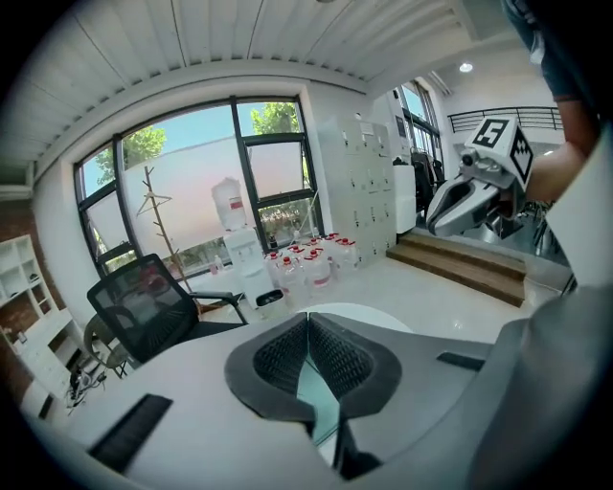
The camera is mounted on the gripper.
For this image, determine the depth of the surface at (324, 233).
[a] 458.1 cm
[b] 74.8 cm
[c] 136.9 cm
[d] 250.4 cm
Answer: [d] 250.4 cm
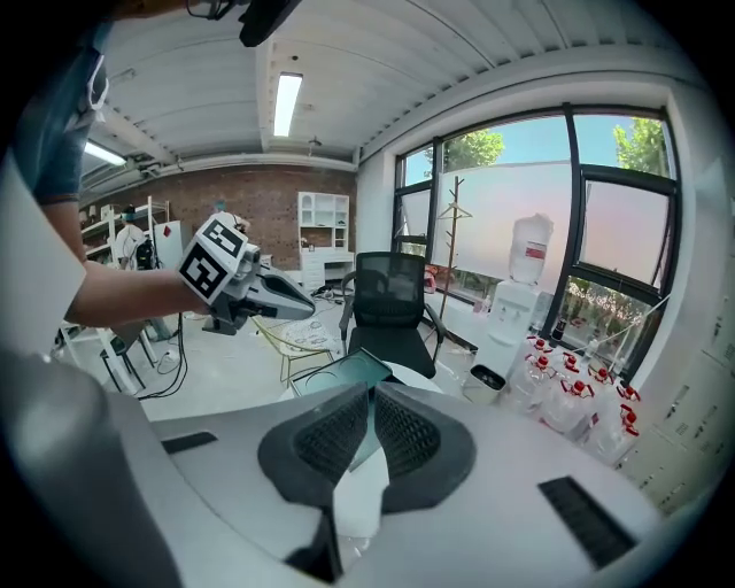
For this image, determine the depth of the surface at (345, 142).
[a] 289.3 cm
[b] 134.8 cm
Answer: [a] 289.3 cm
